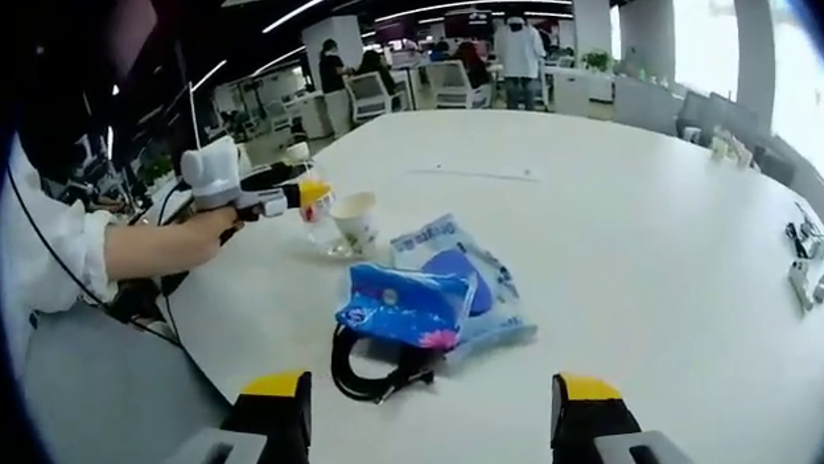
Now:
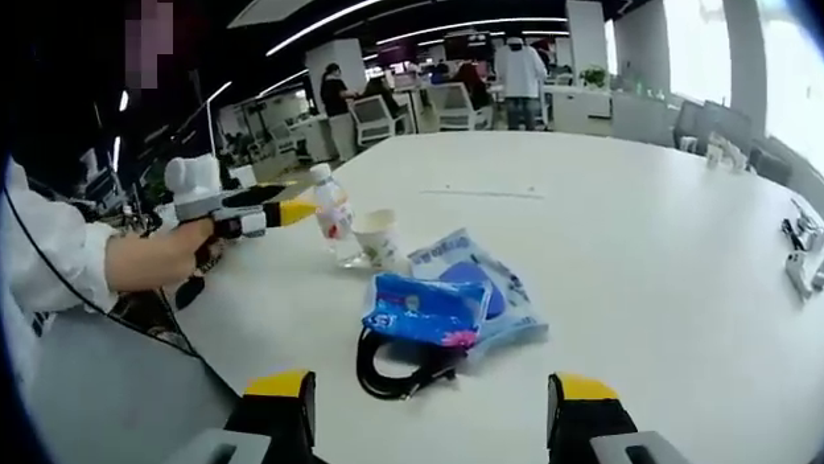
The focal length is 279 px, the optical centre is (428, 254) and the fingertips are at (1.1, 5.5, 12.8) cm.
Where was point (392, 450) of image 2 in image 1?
[367, 455]
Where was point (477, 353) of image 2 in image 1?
[458, 355]
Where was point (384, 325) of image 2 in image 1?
[359, 322]
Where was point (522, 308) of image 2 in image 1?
[510, 305]
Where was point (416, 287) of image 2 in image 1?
[394, 280]
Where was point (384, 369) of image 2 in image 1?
[360, 369]
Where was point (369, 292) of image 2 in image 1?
[343, 285]
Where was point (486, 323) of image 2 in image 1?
[470, 321]
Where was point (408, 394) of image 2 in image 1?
[382, 398]
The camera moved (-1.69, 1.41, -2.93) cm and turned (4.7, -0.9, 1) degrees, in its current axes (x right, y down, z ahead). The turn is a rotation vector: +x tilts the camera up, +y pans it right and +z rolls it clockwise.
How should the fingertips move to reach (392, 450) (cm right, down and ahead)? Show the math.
In image 1: (367, 455)
Lens distortion: too large to triangulate
Depth by eye ≈ 21.9 cm
Right of the camera ≈ -3.4 cm
Down from the camera ≈ 18.8 cm
Offset = (right, down, depth) − fingertips = (-3.4, 18.8, 21.9) − (1.1, 5.5, 12.8) = (-4.5, 13.3, 9.1) cm
Between the fingers? no
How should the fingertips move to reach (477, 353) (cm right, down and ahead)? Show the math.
In image 1: (458, 355)
Lens distortion: small
Corrected for the turn = (458, 355) rotated by (-4.7, 0.9, -1) degrees = (466, 381)
Shift in y = 381 − 353 = 28 px
Pixels from centre = 381 − 254 = 127 px
Depth = (focal length × move down − pixels from centre × move ahead) / shift = (279 × 1.41 − 127 × (-2.93)) / 28 = (393.39 − (-372.11)) / 28 = 765.5 / 28 = 27.3 cm
Right of the camera ≈ 5.1 cm
Down from the camera ≈ 10.2 cm
Offset = (right, down, depth) − fingertips = (5.1, 10.2, 27.3) − (1.1, 5.5, 12.8) = (4.0, 4.7, 14.5) cm
Between the fingers? no
